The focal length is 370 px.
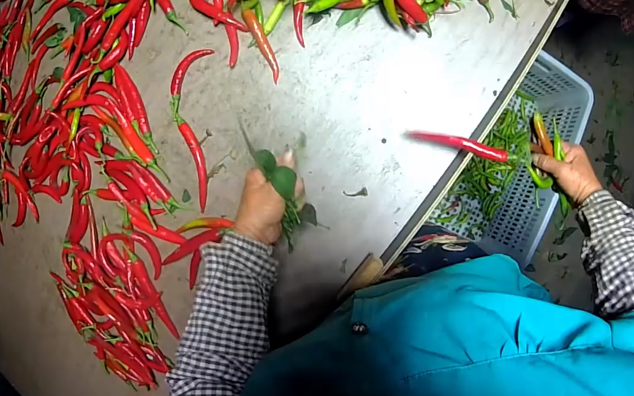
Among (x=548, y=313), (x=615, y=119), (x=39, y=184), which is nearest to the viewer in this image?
(x=548, y=313)

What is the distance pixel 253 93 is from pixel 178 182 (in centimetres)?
19.1

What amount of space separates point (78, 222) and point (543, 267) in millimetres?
1515

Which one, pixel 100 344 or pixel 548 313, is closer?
pixel 548 313

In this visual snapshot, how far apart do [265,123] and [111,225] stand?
35.0 centimetres

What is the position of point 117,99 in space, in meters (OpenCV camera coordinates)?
(-0.348, -0.156, 0.561)

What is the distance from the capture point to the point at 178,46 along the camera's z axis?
0.55 meters

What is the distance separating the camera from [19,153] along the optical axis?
63.1 cm

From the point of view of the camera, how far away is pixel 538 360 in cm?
19.5

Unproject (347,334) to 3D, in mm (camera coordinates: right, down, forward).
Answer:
(23, 114, 294)

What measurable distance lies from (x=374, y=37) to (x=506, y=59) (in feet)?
0.70

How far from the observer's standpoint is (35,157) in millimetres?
570

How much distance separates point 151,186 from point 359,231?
34.5 centimetres

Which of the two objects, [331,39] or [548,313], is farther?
[331,39]

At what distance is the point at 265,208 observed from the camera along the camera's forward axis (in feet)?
1.38

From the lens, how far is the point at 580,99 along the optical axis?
0.90 meters

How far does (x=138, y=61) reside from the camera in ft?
1.87

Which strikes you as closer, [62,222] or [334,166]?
[334,166]

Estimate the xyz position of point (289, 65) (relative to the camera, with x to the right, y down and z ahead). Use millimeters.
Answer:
(-45, -200, 541)

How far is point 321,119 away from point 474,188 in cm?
85.1

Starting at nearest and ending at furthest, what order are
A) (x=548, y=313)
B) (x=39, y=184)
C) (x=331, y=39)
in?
(x=548, y=313)
(x=331, y=39)
(x=39, y=184)

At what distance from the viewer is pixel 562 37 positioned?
3.839 feet

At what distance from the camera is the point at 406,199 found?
556 mm
